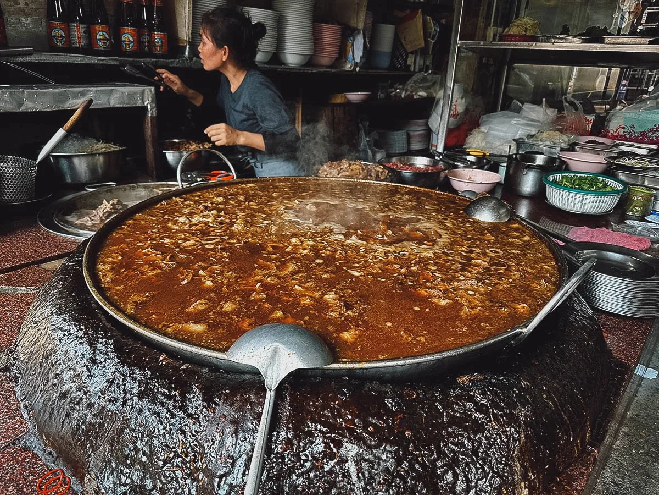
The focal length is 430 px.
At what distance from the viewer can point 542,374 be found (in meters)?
1.21

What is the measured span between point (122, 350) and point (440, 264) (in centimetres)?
110

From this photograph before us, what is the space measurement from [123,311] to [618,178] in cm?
389

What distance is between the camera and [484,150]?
4688mm

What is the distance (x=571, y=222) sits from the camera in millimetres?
3076

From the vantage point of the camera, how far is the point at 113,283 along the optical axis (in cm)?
136

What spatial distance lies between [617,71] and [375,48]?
2.95m

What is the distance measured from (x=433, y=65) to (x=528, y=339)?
6.17 meters

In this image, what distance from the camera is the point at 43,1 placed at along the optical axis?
325 centimetres

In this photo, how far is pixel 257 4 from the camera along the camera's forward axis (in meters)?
4.51

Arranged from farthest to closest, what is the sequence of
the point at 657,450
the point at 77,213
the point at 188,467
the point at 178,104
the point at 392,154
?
the point at 392,154
the point at 178,104
the point at 77,213
the point at 657,450
the point at 188,467

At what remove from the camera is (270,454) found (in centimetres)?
98

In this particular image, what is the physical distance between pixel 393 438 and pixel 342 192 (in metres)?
1.66

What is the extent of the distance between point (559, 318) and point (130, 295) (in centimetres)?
138

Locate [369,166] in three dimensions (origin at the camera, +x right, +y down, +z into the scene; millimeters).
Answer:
(288, -582, 3133)

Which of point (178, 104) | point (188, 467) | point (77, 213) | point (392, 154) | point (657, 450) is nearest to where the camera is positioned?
point (188, 467)

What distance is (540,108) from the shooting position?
5074 millimetres

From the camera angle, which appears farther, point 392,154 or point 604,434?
point 392,154

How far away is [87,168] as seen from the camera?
2.92m

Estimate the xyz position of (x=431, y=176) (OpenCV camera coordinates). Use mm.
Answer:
(749, -523, 3184)

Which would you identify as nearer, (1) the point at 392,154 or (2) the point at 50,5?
(2) the point at 50,5

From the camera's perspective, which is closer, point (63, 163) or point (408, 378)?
point (408, 378)

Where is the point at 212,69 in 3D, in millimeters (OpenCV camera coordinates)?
(-923, -1399, 3412)
